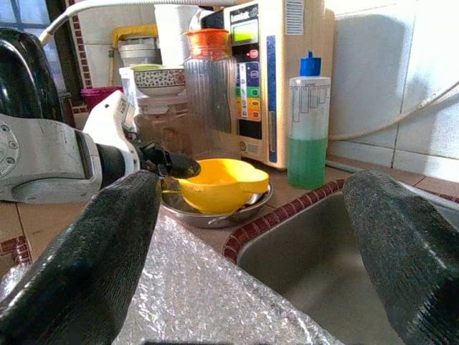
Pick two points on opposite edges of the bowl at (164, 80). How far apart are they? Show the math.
Physical span ≈ 9.2 cm
Edges: (135, 80), (184, 80)
Span in pixels = 184 - 135 = 49 px
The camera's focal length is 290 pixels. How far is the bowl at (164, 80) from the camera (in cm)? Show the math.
Distance from the camera = focal length * physical span / span in pixels = 290 * 9.2 / 49 = 54.4 cm
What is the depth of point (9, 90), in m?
0.38
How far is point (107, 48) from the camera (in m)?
0.86
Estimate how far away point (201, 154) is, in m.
0.58
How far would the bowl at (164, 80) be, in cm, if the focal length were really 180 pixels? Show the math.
Distance from the camera = focal length * physical span / span in pixels = 180 * 9.2 / 49 = 33.8 cm
